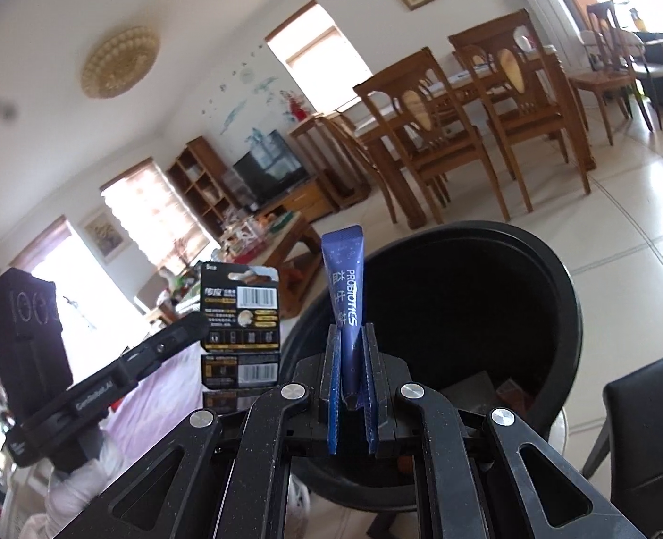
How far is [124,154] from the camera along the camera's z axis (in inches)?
139.81

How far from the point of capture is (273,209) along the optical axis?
3.68 meters

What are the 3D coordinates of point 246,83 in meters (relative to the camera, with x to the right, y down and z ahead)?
(-1.199, -2.517, 3.289)

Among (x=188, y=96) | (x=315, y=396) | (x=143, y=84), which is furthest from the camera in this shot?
(x=188, y=96)

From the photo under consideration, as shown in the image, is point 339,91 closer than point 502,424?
No

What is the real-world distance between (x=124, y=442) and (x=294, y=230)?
208.6cm

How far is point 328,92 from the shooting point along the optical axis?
3146 millimetres

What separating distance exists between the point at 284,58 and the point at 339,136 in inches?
79.64

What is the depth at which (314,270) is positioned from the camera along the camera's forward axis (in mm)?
2479

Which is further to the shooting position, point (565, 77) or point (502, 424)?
point (565, 77)

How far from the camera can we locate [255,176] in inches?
151.70

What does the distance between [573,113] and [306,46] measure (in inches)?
120.72

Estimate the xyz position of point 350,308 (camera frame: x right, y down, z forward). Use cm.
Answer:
(0.9, 1.8, 13.3)

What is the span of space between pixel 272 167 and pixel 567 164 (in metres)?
3.37

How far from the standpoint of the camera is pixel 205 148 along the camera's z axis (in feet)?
12.99

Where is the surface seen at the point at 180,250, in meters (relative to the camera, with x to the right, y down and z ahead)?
(-2.289, -0.281, 4.024)

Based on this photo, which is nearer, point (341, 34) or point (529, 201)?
point (529, 201)

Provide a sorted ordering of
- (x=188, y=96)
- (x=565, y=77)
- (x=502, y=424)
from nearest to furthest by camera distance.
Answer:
(x=502, y=424), (x=565, y=77), (x=188, y=96)

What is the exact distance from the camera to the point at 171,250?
393.1cm

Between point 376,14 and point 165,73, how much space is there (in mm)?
2663

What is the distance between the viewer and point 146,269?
3.54m

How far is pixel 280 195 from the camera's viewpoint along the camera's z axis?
3.88m

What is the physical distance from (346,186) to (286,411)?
3641mm
